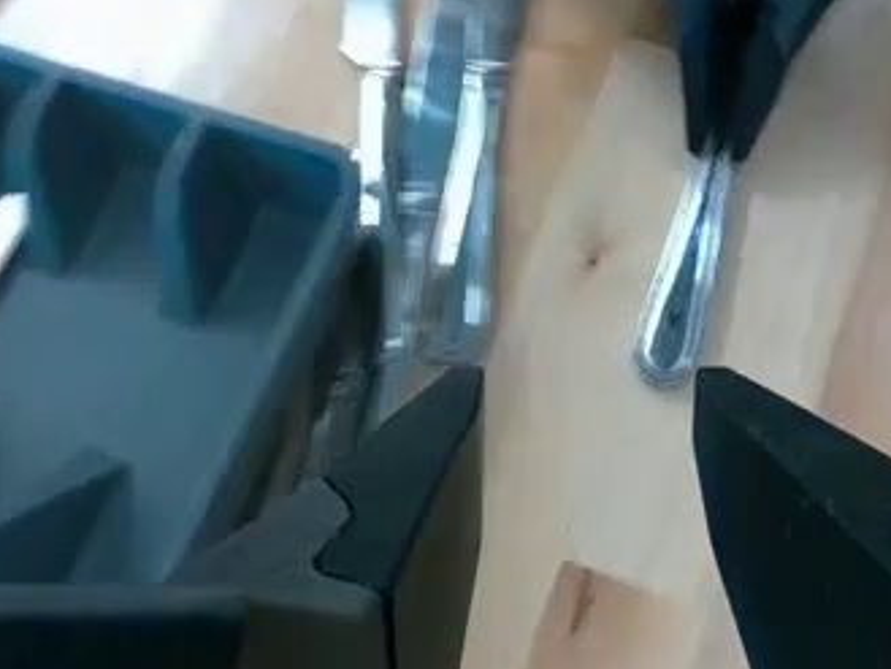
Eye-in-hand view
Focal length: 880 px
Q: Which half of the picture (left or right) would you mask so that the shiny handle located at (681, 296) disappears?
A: Right
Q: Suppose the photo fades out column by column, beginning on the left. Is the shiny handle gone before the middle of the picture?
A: No
